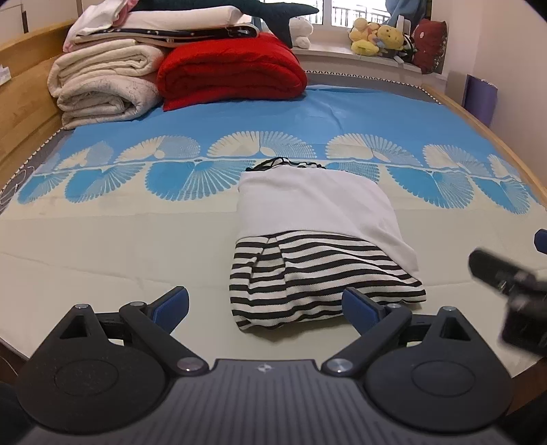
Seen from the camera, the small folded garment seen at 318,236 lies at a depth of 334 mm.
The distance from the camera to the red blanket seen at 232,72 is 809 mm.
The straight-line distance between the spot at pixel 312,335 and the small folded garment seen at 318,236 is 133 mm.
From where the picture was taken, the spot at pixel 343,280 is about 298 mm away.
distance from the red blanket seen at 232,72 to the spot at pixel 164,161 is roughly 464 mm
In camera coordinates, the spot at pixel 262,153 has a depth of 636 mm.
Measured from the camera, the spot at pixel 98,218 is 485 mm away.
